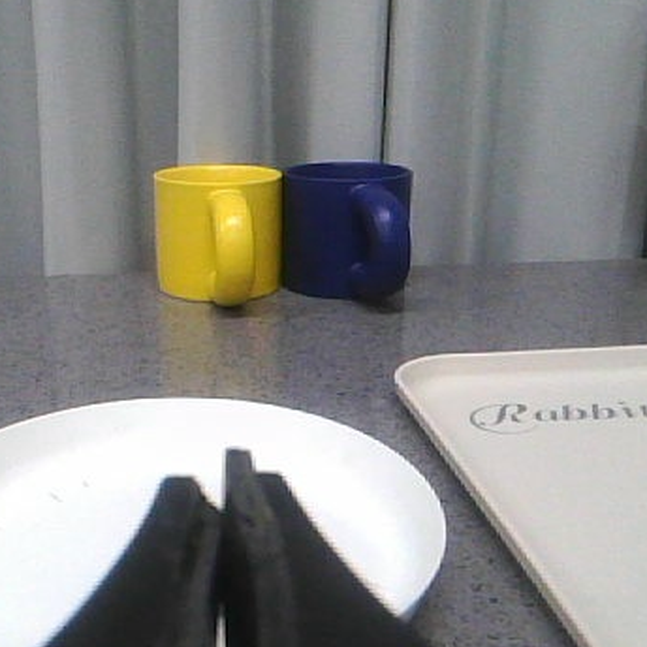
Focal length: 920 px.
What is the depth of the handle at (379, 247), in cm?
57.8
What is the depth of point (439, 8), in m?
0.65
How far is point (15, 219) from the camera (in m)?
0.71
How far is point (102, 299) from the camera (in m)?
0.62
